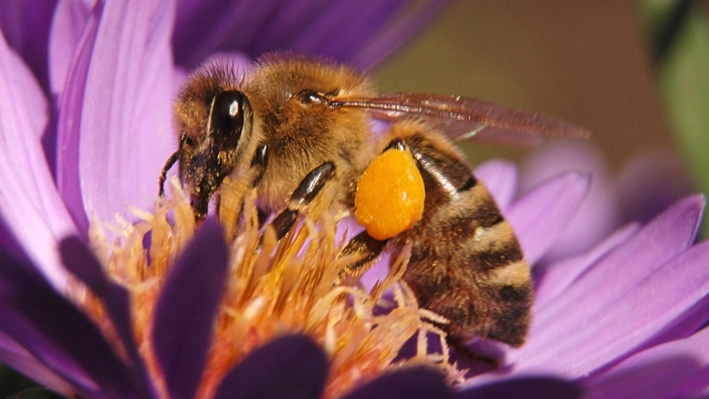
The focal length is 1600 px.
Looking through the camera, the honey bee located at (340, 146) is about 0.053 m away.
